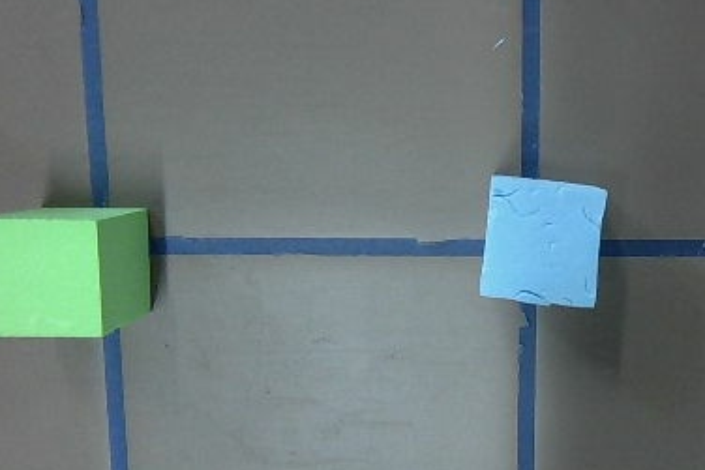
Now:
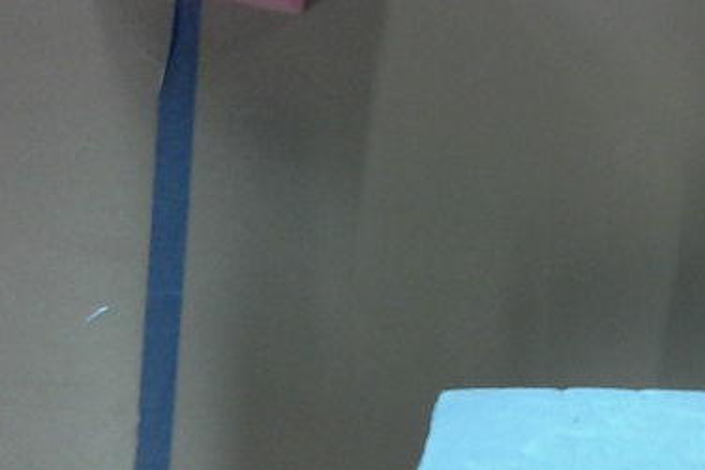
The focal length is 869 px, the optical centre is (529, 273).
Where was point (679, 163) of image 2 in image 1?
out of view
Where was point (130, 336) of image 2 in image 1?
[513, 58]
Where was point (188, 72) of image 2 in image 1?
out of view
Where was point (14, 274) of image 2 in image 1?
[454, 29]
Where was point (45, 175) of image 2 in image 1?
out of view
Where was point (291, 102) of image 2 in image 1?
out of view
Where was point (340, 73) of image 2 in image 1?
out of view
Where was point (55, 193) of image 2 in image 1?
out of view
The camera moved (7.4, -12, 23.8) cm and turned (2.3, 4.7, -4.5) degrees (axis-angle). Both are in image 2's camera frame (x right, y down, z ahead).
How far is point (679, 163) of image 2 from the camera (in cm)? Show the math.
In image 1: out of view, so can't triangulate
Depth: about 25.7 cm
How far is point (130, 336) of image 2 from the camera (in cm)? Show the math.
In image 1: (513, 58)
Lens distortion: small
With the camera's turn undone = (513, 58) rotated by (-2.3, -4.7, 4.5) degrees = (457, 90)
Parallax in x = 457 - 130 = 327 px
Pixels from centre = 457 - 529 = -72 px
Depth = (focal length * move right - pixels from centre * move ahead) / parallax = (869 * 7.4 - (-72) * 23.8) / 327 = (6430.6 - (-1713.6)) / 327 = 8144.2 / 327 = 24.9 cm
